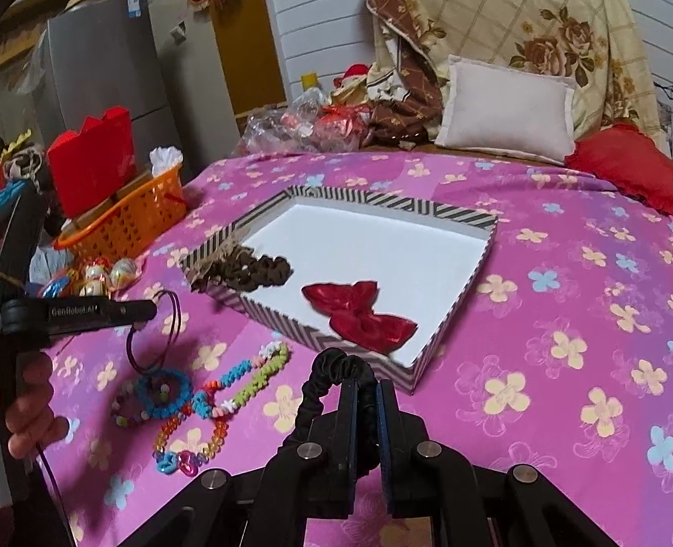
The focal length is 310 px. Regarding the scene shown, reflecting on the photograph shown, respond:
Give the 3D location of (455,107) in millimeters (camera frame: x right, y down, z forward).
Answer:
(345, -514, 792)

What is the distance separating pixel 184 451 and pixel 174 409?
43mm

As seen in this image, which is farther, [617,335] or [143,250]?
[143,250]

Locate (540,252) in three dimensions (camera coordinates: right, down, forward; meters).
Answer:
(0.239, -0.032, 0.309)

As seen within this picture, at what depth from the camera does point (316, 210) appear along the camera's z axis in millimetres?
476

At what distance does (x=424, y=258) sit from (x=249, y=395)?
228 millimetres

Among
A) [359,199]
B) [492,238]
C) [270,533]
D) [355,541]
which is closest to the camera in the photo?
[270,533]

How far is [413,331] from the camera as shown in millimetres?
247

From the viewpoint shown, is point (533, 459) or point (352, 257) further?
point (352, 257)

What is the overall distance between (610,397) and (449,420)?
0.138m

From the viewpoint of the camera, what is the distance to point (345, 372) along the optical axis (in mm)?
129

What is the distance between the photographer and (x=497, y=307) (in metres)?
0.257

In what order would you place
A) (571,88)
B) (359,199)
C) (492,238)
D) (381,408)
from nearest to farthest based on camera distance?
(381,408) < (492,238) < (359,199) < (571,88)

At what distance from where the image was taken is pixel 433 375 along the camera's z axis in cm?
21.7

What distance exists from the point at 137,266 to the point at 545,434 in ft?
1.923

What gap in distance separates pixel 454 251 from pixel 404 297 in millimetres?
95

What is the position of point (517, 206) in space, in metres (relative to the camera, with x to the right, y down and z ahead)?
(0.269, -0.109, 0.405)

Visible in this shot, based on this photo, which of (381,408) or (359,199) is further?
(359,199)

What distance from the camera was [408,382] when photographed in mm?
195

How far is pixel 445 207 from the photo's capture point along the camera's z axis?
0.350 meters

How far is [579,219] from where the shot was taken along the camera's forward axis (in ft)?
1.167

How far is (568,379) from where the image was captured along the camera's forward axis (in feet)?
0.589

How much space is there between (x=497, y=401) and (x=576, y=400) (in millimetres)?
67
